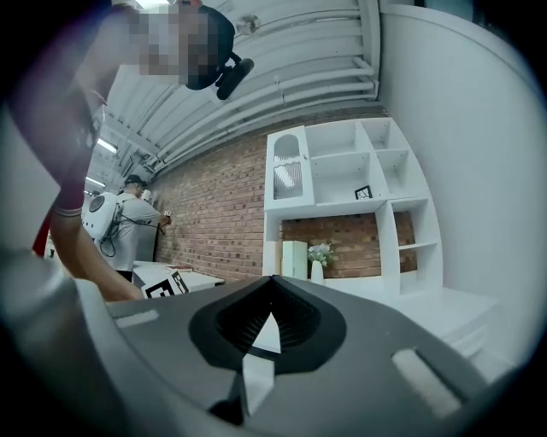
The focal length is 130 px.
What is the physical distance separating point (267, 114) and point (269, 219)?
1331 mm

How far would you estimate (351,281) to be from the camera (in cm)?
71.0

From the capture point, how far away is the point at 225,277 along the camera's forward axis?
113.4 centimetres

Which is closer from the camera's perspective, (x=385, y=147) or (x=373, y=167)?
(x=373, y=167)

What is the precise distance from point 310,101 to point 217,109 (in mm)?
1341

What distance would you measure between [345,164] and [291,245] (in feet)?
2.20

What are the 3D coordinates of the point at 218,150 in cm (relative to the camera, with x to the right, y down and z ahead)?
(-84.1, -97.5, 173.4)

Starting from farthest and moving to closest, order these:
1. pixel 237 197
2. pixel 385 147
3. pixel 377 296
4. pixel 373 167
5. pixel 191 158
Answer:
1. pixel 191 158
2. pixel 237 197
3. pixel 385 147
4. pixel 373 167
5. pixel 377 296

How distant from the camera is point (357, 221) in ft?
2.82

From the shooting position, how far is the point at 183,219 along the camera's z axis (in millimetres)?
1611

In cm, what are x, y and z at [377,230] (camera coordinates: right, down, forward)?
(74.2, 10.5, 79.0)

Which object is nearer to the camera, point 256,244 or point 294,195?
point 294,195

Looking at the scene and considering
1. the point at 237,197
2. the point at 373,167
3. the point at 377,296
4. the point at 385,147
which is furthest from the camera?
the point at 237,197

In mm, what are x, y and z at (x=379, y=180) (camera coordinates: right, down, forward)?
(616, -205, 622)

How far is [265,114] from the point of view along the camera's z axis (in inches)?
53.52

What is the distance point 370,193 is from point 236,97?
1.98 meters

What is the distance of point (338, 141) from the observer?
95.7cm

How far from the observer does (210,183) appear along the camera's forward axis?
1569 millimetres

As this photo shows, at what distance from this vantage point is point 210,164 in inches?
67.09

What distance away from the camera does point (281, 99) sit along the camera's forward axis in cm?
112.4

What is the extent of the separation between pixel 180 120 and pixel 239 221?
6.820ft

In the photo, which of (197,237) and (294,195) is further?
(197,237)

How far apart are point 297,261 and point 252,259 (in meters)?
0.53
